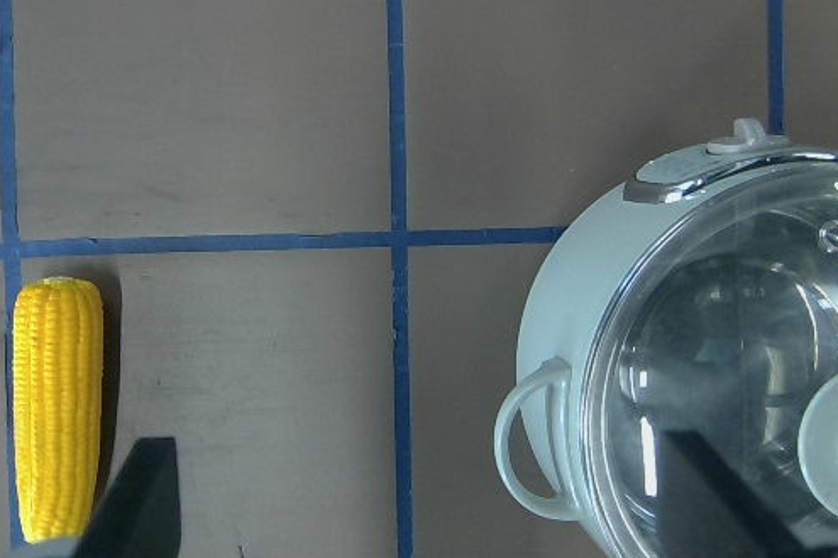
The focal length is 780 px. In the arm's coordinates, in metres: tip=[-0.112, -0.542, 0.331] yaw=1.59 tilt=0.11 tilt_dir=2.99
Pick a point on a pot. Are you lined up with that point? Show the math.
Pot: at (566, 323)
Going straight down, the gripper lands at: (361, 264)
Error right in the image: about 0.099 m
Error up in the image: about -0.019 m
Image right, in the arm's axes = (cos(yaw), sin(yaw)) = (cos(1.59), sin(1.59)) = (-0.019, 1.000)
Image up, in the arm's axes = (-sin(yaw), cos(yaw)) = (-1.000, -0.019)
Move = error right * image right + error up * image up = 0.099 * (-0.019, 1.000) + (-0.019) * (-1.000, -0.019) = (0.017, 0.099) m
Goal = tip + move = (-0.112, -0.542) + (0.017, 0.099) = (-0.095, -0.443) m
Distance to move = sqrt(0.017^2 + 0.099^2) = 0.100 m
Lined up (within 0.02 m)? 0.100 >= 0.02, so no
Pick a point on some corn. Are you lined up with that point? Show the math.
Corn: at (60, 406)
Going straight down, the gripper lands at: (361, 264)
Error right in the image: about -0.172 m
Error up in the image: about -0.073 m
Image right, in the arm's axes = (cos(yaw), sin(yaw)) = (cos(1.59), sin(1.59)) = (-0.019, 1.000)
Image up, in the arm's axes = (-sin(yaw), cos(yaw)) = (-1.000, -0.019)
Move = error right * image right + error up * image up = -0.172 * (-0.019, 1.000) + (-0.073) * (-1.000, -0.019) = (0.076, -0.171) m
Goal = tip + move = (-0.112, -0.542) + (0.076, -0.171) = (-0.036, -0.713) m
Distance to move = sqrt(0.076^2 + (-0.171)^2) = 0.187 m
Lined up (within 0.02 m)? 0.187 >= 0.02, so no
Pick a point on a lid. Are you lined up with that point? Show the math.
Lid: at (727, 355)
Going straight down, the gripper lands at: (361, 264)
Error right in the image: about 0.199 m
Error up in the image: about -0.046 m
Image right, in the arm's axes = (cos(yaw), sin(yaw)) = (cos(1.59), sin(1.59)) = (-0.019, 1.000)
Image up, in the arm's axes = (-sin(yaw), cos(yaw)) = (-1.000, -0.019)
Move = error right * image right + error up * image up = 0.199 * (-0.019, 1.000) + (-0.046) * (-1.000, -0.019) = (0.042, 0.200) m
Goal = tip + move = (-0.112, -0.542) + (0.042, 0.200) = (-0.070, -0.342) m
Distance to move = sqrt(0.042^2 + 0.200^2) = 0.204 m
Lined up (within 0.02 m)? 0.204 >= 0.02, so no
